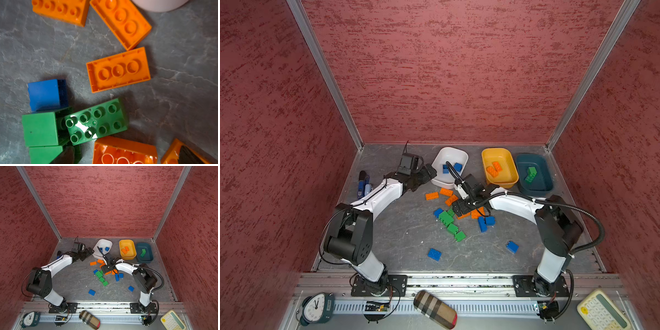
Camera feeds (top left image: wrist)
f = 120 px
Ignoring sideways offset, the upturned orange brick at (124, 163) is ahead of the fingertips along the tool axis by 0.011 m.
Pointing the TCP at the upturned orange brick at (124, 163) means moving it in the image down.
